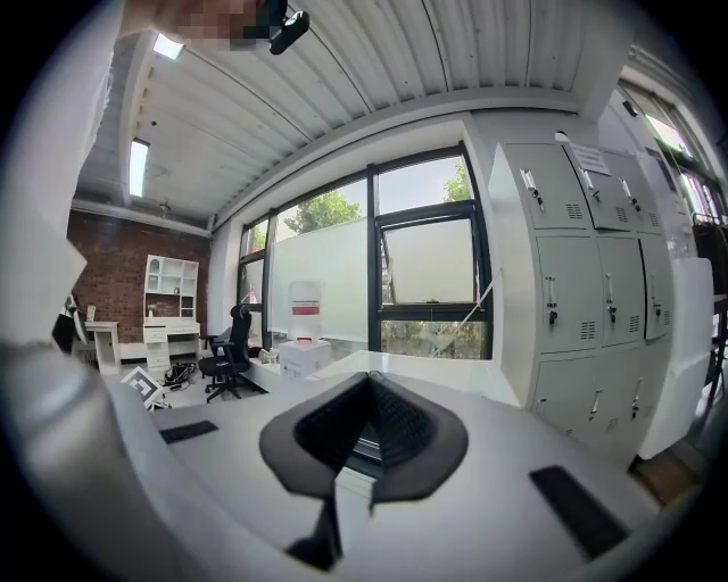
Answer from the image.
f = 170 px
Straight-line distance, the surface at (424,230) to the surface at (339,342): one hundred forty centimetres.
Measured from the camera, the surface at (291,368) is one hundred thirteen centimetres away.
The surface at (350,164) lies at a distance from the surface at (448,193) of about one hundred six centimetres.
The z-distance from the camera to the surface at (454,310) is one hundred twenty-three centimetres.
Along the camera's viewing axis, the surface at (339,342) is one hundred seventy-six centimetres out.
